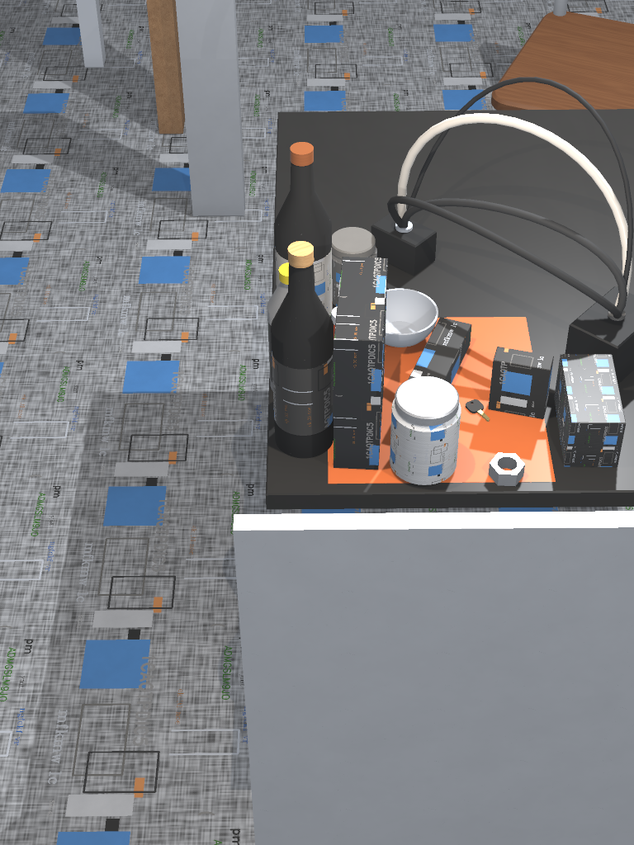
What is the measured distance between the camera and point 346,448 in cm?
176.3

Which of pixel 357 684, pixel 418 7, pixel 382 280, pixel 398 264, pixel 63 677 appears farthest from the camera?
pixel 418 7

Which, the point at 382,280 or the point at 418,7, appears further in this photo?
the point at 418,7

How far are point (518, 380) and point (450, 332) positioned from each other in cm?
14.9

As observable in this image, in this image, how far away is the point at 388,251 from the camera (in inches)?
82.21

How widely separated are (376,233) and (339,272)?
0.463 ft

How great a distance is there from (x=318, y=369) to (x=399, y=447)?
141 millimetres

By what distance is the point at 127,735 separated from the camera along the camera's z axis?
7.344ft

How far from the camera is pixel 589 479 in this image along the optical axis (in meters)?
1.77

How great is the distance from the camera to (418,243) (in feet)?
6.72

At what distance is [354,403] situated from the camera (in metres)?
1.71

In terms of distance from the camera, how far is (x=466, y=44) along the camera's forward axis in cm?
388.0

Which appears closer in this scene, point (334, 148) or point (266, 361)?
point (334, 148)

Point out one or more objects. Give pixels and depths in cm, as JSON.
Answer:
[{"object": "nut", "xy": [506, 463], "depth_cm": 178.0}, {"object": "bottle", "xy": [302, 362], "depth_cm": 169.2}]

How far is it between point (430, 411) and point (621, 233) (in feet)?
1.28

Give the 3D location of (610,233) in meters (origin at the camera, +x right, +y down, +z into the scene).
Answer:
(0.449, -0.290, 2.157)

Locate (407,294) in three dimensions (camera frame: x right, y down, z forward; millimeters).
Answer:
(127, -181, 1988)

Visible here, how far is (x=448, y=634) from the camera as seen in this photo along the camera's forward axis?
1.36 metres
